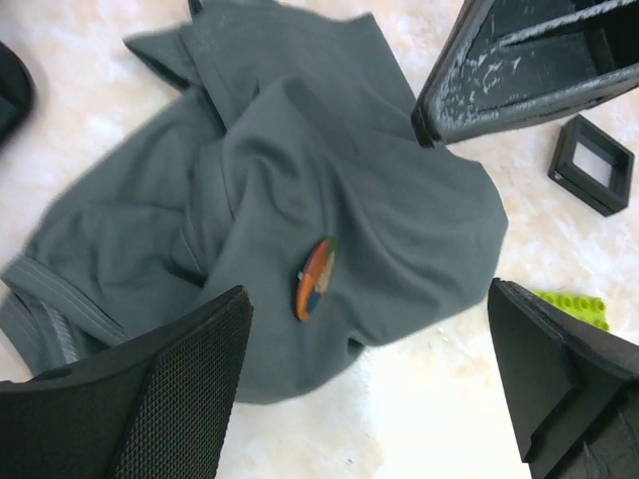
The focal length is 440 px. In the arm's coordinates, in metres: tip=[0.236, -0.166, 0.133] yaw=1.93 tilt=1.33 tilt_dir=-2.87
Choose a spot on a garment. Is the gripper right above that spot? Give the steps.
Garment: at (277, 163)
Spot straight below the gripper: (321, 340)
Offset right in the image ≈ -0.036 m
Offset up in the image ≈ 0.065 m
Image right, in the arm's axes = (cos(yaw), sin(yaw)) = (cos(1.93), sin(1.93)) = (-0.352, 0.936)
Image up, in the arm's axes = (-sin(yaw), cos(yaw)) = (-0.936, -0.352)
Move = offset right × image right + offset up × image up = -0.036 × (-0.352, 0.936) + 0.065 × (-0.936, -0.352) = (-0.048, -0.057) m
Goal = tip + move = (0.236, -0.166) + (-0.048, -0.057) = (0.188, -0.223) m
Length of the move = √((-0.048)² + (-0.057)²) = 0.075 m
Lined up (within 0.02 m)? 0.075 ≥ 0.02, so no
